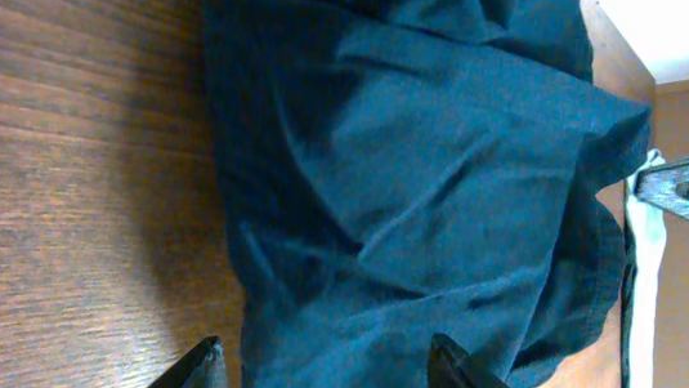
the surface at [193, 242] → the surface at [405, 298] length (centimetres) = 7.9
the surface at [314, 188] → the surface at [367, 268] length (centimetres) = 3.3
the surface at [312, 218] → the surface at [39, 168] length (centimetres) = 8.1
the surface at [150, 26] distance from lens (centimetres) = 14.2
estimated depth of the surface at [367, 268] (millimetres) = 140
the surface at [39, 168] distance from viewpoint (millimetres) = 118
